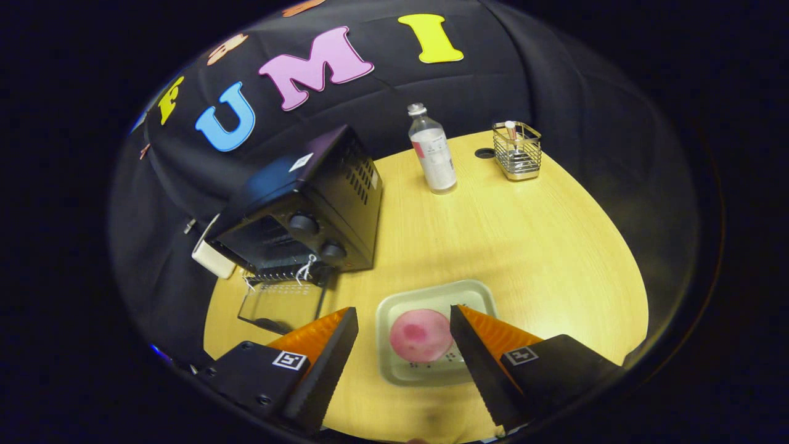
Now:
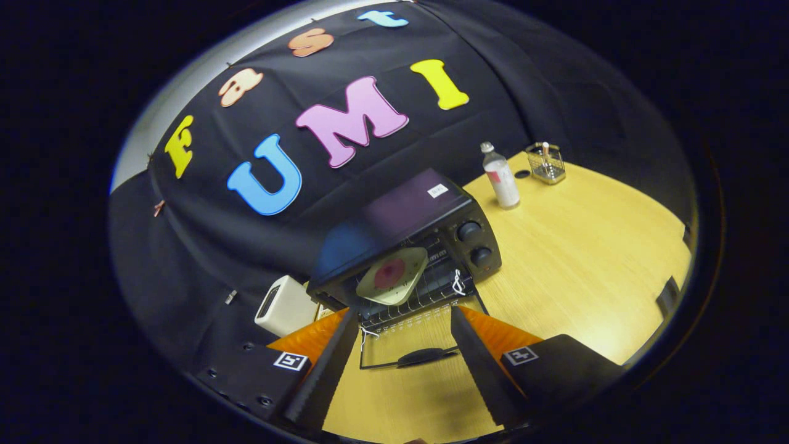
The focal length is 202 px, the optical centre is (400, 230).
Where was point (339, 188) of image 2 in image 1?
[289, 129]
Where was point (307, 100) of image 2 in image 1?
[275, 51]
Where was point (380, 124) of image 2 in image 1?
[340, 71]
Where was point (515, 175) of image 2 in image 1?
[474, 153]
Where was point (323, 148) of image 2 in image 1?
[278, 93]
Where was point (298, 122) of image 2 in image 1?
[260, 70]
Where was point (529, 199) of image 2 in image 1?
[469, 188]
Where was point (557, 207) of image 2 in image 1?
[493, 210]
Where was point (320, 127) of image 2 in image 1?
[279, 74]
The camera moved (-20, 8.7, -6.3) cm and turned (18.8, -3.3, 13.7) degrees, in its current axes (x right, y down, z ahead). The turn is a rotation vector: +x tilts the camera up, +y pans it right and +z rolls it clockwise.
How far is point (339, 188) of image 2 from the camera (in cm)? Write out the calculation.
Match in image 1: (289, 129)
Lens distortion: too large to triangulate
Estimated depth ≈ 73.7 cm
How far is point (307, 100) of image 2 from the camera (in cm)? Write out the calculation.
Match in image 1: (275, 51)
Lens distortion: too large to triangulate
Estimated depth ≈ 54.6 cm
